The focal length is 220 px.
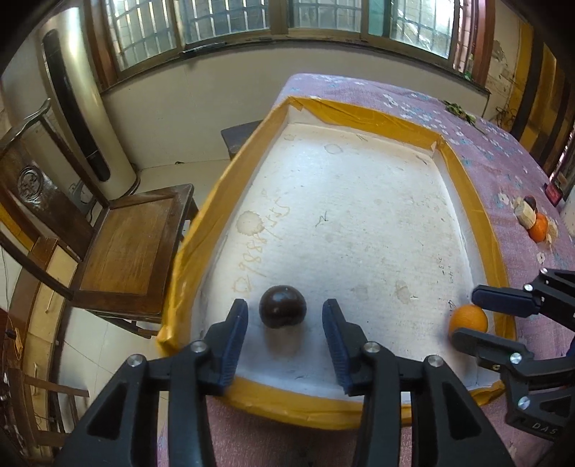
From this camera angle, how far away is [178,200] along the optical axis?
2.009ft

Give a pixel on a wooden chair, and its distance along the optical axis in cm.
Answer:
[125, 244], 53.4 cm

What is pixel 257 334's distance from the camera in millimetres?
127

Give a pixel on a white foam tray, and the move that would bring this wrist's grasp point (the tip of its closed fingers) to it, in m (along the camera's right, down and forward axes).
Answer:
(359,215), offset (0.066, -0.062, 0.052)

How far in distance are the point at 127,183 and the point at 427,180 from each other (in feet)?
6.09

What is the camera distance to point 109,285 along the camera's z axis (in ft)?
1.51

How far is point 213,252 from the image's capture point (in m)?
0.15

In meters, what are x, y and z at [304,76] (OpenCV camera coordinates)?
(0.059, -0.482, 0.483)

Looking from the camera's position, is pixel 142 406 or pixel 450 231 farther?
pixel 450 231

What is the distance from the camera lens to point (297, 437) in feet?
0.31

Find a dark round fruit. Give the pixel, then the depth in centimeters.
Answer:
(283, 306), 11.4 centimeters

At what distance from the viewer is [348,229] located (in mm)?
173

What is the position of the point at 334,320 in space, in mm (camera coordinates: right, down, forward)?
(23, 33, 93)

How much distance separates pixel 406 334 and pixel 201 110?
1.54 m

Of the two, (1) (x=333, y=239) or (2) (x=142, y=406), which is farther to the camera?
(1) (x=333, y=239)

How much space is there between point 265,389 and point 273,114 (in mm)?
252

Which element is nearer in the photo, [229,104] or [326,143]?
[326,143]

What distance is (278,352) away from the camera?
4.78 inches

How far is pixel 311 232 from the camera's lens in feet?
0.56

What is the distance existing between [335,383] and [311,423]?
40 millimetres
